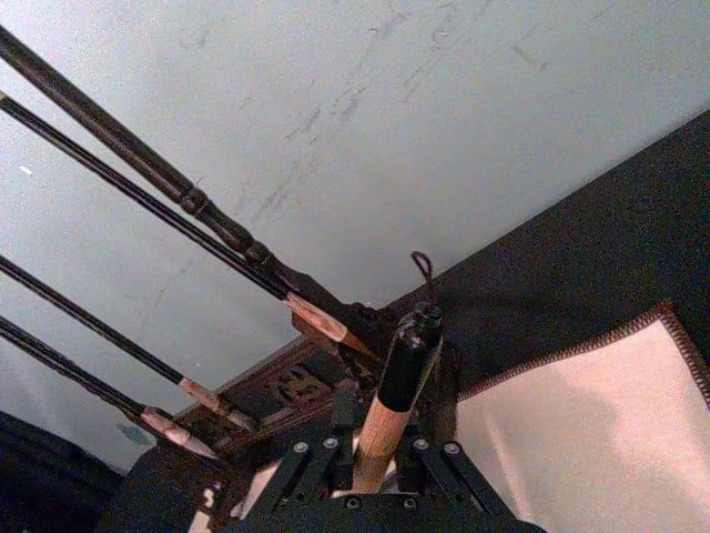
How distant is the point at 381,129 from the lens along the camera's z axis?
33.9cm

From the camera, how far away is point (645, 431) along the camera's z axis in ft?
0.61

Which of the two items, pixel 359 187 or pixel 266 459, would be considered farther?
pixel 266 459

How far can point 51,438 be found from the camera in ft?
2.87

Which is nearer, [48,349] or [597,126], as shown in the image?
[597,126]

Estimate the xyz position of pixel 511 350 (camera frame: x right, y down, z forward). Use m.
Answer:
(0.100, 0.052, 0.274)

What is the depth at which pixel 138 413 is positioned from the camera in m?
0.36

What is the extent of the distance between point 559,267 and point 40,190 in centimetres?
49.9

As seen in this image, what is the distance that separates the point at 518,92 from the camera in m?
0.30

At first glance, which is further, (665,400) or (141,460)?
(141,460)

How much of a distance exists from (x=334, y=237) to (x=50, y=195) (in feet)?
1.01

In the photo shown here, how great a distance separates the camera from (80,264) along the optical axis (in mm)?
522

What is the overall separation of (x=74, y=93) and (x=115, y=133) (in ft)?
0.07

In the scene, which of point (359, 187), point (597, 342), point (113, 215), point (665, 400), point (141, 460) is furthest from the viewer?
point (141, 460)

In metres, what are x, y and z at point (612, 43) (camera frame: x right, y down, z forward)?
(0.163, -0.140, 0.271)

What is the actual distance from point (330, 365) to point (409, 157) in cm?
17.6

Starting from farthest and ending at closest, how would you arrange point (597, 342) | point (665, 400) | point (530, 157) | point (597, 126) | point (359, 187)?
point (359, 187)
point (530, 157)
point (597, 126)
point (597, 342)
point (665, 400)

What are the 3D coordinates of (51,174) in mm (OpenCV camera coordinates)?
(-304, -93, 437)

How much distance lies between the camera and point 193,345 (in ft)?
1.92

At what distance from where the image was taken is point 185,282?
0.51 metres

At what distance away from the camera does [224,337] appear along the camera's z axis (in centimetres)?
55.7

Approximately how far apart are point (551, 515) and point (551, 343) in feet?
0.31
